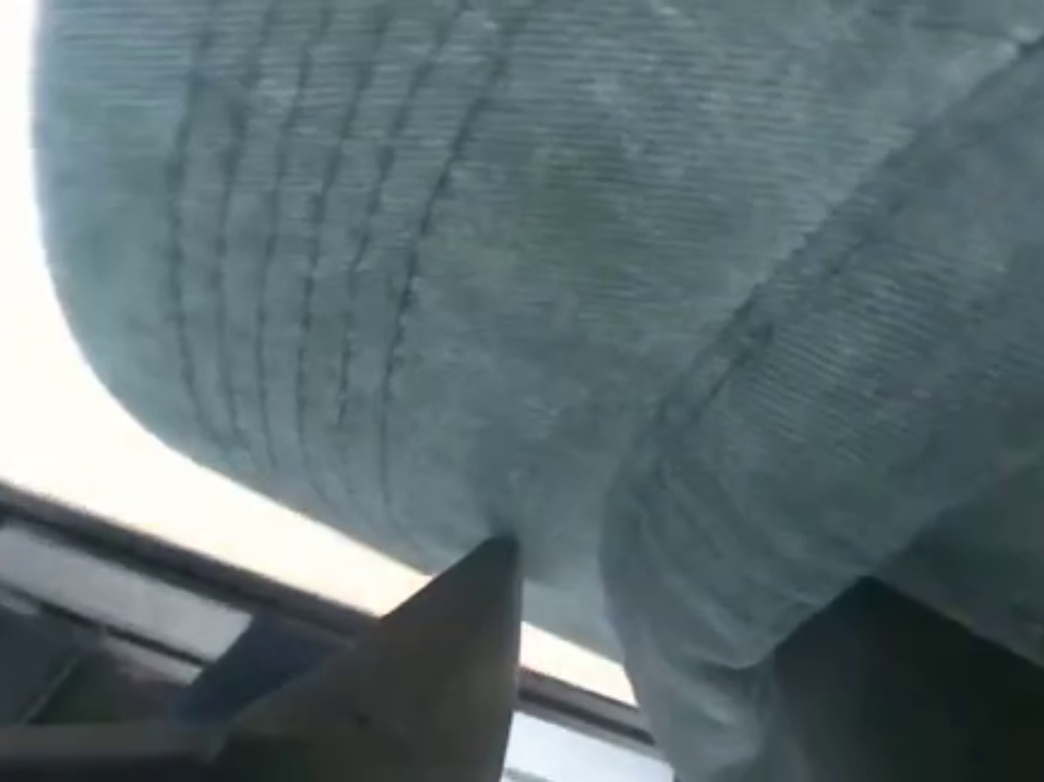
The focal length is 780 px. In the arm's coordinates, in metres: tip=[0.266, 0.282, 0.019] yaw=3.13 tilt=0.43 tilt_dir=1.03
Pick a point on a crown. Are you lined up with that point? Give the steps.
Crown: at (718, 603)
Where the gripper would land: (654, 569)
Error right in the image ≈ 0.009 m
Error up in the image ≈ 0.008 m, ignoring height (the point only appears below the landing spot because of the viewpoint)
Image right, in the arm's axes = (cos(yaw), sin(yaw)) = (cos(3.13), sin(3.13)) = (-1.000, 0.012)
Image up, in the arm's axes = (-sin(yaw), cos(yaw)) = (-0.012, -1.000)
Move = error right * image right + error up * image up = 0.009 * (-1.000, 0.012) + 0.008 * (-0.012, -1.000) = (-0.009, -0.008) m
New position = tip + move = (0.266, 0.282) + (-0.009, -0.008) = (0.257, 0.274) m
Length of the move = sqrt((-0.009)^2 + (-0.008)^2) = 0.012 m
Lined up (within 0.02 m)? 0.012 < 0.02, so yes
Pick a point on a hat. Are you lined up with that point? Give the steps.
Hat: at (610, 315)
Where the gripper would land: (654, 569)
Error right in the image ≈ -0.008 m
Error up in the image ≈ 0.037 m
Image right, in the arm's axes = (cos(yaw), sin(yaw)) = (cos(3.13), sin(3.13)) = (-1.000, 0.012)
Image up, in the arm's axes = (-sin(yaw), cos(yaw)) = (-0.012, -1.000)
Move = error right * image right + error up * image up = -0.008 * (-1.000, 0.012) + 0.037 * (-0.012, -1.000) = (0.008, -0.037) m
New position = tip + move = (0.266, 0.282) + (0.008, -0.037) = (0.274, 0.245) m
Length of the move = sqrt(0.008^2 + (-0.037)^2) = 0.038 m
Lined up (within 0.02 m)? 0.038 >= 0.02, so no
